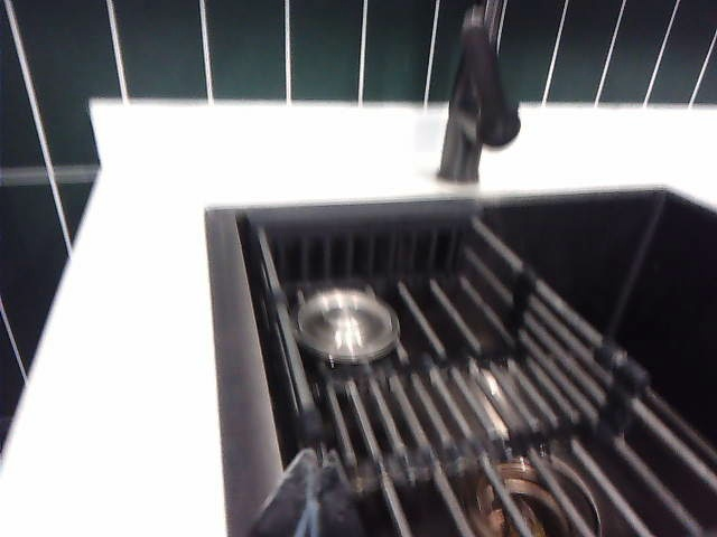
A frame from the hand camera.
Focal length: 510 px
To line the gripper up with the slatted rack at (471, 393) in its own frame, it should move 3.1 inches right and 6.6 inches down.
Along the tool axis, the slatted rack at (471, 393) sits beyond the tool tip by 8.1 inches.
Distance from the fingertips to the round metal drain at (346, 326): 11.5 inches.
